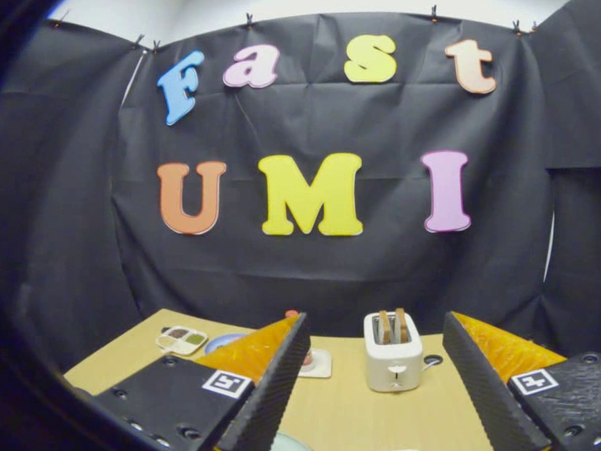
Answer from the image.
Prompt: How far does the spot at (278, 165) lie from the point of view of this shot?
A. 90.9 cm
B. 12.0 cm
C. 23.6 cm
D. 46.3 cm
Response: A. 90.9 cm

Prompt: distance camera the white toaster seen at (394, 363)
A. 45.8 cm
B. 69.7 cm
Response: A. 45.8 cm

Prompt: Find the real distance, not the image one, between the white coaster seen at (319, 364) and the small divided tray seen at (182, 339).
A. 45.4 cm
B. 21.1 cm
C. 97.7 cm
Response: A. 45.4 cm

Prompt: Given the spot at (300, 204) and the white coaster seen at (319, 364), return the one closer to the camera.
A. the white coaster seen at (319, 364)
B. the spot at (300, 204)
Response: A. the white coaster seen at (319, 364)

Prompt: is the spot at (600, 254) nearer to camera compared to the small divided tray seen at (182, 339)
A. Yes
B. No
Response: A. Yes

